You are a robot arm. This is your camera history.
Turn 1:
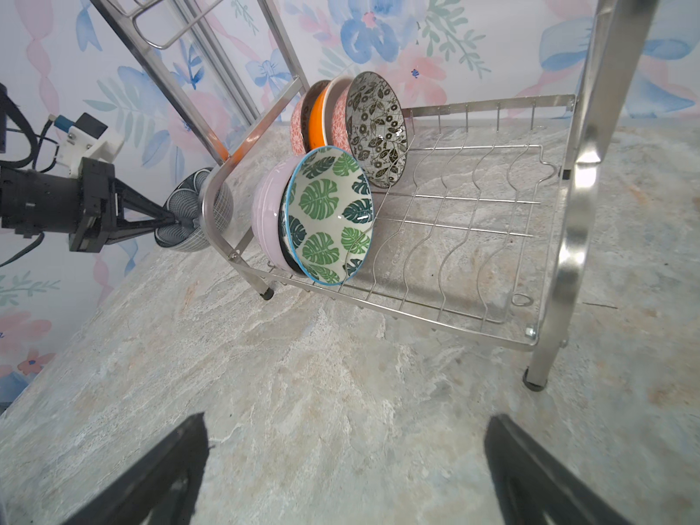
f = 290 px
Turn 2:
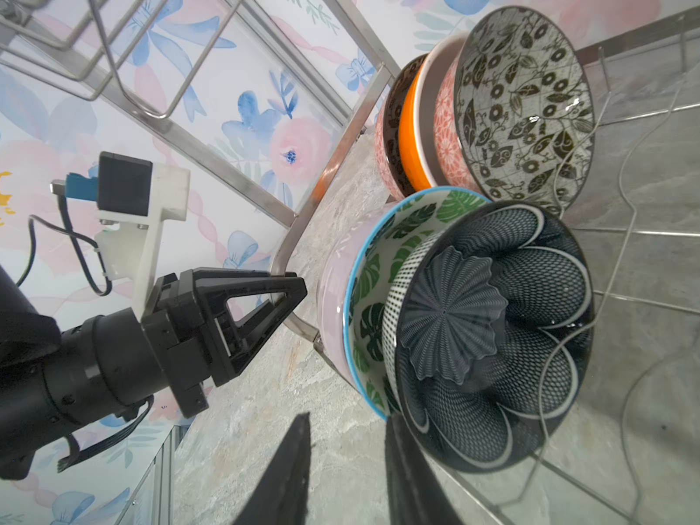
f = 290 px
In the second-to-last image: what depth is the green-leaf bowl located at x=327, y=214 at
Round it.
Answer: 0.33 m from the camera.
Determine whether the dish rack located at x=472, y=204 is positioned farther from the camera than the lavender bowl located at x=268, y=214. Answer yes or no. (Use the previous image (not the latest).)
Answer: Yes.
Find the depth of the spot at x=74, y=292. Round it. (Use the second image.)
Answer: Somewhere near 0.49 m.
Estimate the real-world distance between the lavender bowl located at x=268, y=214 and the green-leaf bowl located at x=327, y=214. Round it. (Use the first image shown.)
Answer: Looks like 0.09 m.
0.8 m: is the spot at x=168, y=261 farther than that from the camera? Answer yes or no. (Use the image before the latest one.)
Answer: No.
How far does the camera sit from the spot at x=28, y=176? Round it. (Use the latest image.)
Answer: It's roughly 0.43 m from the lens.
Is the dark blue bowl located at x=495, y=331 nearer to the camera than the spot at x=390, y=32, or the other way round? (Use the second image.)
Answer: The dark blue bowl located at x=495, y=331 is closer to the camera.
